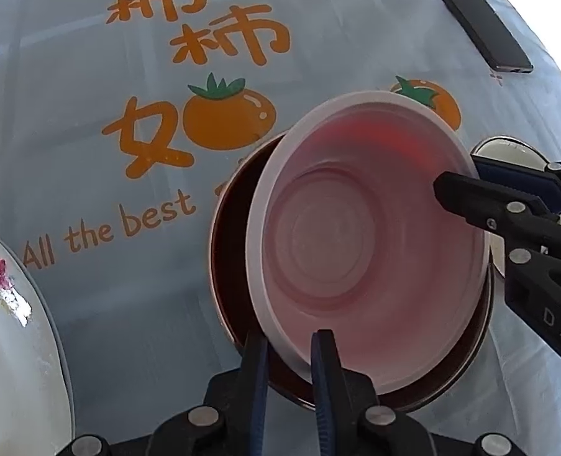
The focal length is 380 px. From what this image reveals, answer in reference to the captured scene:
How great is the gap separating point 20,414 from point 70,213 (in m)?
0.110

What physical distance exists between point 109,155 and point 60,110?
0.176 ft

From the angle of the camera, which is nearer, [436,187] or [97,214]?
[436,187]

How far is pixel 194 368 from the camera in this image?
17.6 centimetres

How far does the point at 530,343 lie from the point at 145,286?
0.251 m

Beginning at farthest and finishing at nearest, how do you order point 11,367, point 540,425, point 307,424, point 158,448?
point 540,425 → point 307,424 → point 11,367 → point 158,448

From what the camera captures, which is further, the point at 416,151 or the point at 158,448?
the point at 416,151

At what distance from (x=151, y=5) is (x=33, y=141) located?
14.0 centimetres

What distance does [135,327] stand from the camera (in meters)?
0.177

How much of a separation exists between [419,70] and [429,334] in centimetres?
22.1

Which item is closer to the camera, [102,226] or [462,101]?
[102,226]

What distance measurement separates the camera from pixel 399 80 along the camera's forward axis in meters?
0.267

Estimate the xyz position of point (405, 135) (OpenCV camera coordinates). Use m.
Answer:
(0.054, -0.040, 0.154)

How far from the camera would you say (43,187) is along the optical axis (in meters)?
0.190

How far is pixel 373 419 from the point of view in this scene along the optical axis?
7.4 centimetres

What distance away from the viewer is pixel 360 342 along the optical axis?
6.29 inches

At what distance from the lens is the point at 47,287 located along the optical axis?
6.85 inches

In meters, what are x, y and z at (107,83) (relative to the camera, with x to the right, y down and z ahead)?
(-0.113, -0.095, 0.219)

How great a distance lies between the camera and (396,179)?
171 millimetres

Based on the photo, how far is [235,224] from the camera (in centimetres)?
14.0

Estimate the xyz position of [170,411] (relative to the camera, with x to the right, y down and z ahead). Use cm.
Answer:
(-5.4, 9.0, 16.7)

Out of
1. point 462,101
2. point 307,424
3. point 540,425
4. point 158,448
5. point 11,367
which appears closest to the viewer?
point 158,448
